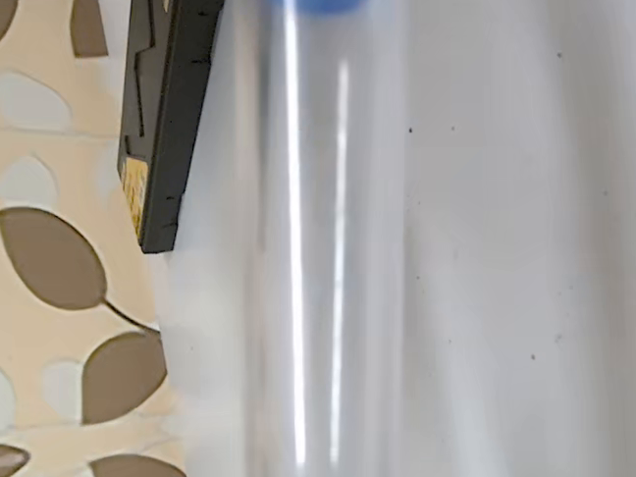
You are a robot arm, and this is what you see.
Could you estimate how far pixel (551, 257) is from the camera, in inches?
It's roughly 6.9 in from the lens.
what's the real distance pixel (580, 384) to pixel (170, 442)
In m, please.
About 0.518 m, straight-line.
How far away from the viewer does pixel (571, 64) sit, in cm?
Maybe 16.8 cm.
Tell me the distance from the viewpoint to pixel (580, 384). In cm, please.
The camera is 16.8 cm from pixel (580, 384).
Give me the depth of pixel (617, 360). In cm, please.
Depth: 15.8 cm.
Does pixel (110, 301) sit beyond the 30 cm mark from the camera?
yes
